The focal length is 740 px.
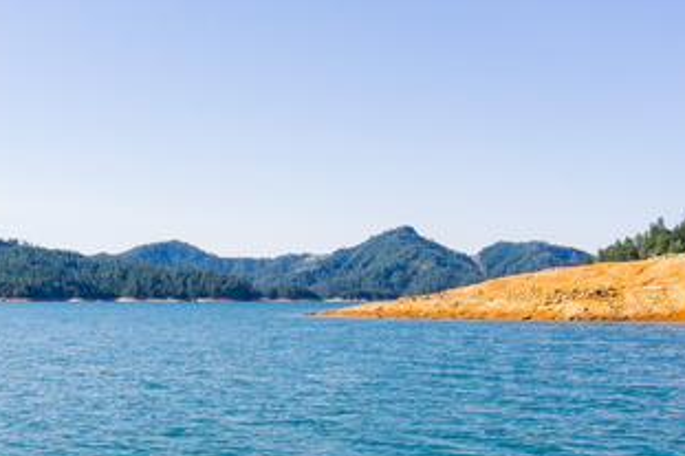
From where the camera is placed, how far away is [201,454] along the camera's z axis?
2988 centimetres

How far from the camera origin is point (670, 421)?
34418 mm

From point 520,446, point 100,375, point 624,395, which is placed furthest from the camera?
point 100,375

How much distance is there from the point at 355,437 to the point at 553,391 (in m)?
16.8

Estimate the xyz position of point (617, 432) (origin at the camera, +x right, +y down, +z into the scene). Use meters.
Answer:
(11.99, 9.06, 32.20)

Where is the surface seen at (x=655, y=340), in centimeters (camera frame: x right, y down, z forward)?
(3146, 1162, 7496)

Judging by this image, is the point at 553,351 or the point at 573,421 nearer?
the point at 573,421

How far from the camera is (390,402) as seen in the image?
42762mm

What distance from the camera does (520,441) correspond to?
102 feet

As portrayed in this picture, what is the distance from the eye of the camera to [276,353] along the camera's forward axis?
78.4 meters

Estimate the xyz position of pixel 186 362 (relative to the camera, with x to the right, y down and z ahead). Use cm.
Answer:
(-1535, 1341, 7138)

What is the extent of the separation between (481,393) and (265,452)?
18693mm

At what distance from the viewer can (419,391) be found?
4685 cm

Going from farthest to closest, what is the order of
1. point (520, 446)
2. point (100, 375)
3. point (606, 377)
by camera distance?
point (100, 375), point (606, 377), point (520, 446)

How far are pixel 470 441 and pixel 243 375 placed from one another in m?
30.7

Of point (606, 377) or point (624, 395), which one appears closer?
point (624, 395)

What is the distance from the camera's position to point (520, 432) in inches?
1290

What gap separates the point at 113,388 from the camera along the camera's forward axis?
170 ft

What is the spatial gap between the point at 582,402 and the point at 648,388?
6458 mm

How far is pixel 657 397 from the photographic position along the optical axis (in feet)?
135

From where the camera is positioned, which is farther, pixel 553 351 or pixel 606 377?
pixel 553 351

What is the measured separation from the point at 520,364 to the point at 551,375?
7008 millimetres

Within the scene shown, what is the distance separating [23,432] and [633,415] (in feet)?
97.8
